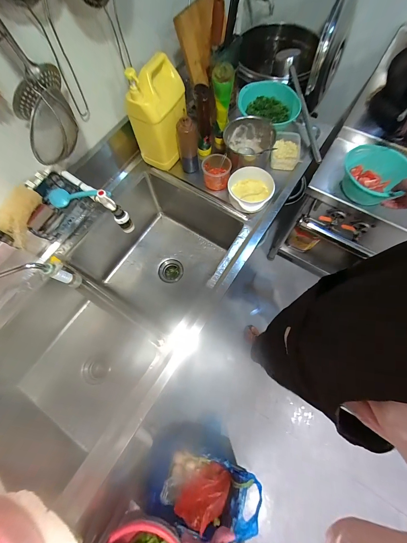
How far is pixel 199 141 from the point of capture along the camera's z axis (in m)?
0.82

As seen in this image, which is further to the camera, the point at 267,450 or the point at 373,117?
the point at 267,450

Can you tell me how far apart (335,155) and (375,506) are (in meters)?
1.63

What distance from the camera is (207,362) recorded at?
53.86 inches

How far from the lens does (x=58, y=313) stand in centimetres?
101.6

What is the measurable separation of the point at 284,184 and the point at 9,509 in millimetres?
1219

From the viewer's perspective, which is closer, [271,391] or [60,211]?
[60,211]

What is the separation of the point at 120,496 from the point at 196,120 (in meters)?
1.55

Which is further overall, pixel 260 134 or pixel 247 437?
pixel 247 437

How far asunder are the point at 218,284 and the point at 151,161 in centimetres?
53.4

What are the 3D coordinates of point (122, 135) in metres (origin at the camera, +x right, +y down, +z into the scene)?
(-0.313, -0.526, 0.881)

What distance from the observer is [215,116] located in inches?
30.52

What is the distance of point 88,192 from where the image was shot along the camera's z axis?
640 millimetres

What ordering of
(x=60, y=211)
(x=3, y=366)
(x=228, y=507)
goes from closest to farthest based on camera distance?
(x=60, y=211) → (x=228, y=507) → (x=3, y=366)

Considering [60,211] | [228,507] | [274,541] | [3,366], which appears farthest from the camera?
[274,541]

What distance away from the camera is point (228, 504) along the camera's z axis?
82.4 centimetres

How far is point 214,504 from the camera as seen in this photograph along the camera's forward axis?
787mm

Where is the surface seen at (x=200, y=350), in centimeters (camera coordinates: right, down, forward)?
(-1.8, 47.7, 137.2)

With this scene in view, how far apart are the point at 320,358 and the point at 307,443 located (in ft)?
3.70

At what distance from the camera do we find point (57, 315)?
1.01 m

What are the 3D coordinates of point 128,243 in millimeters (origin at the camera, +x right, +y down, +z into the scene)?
(-357, -136, 1088)

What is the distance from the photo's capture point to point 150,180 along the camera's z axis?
89.1cm

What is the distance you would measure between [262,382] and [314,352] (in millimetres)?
1028
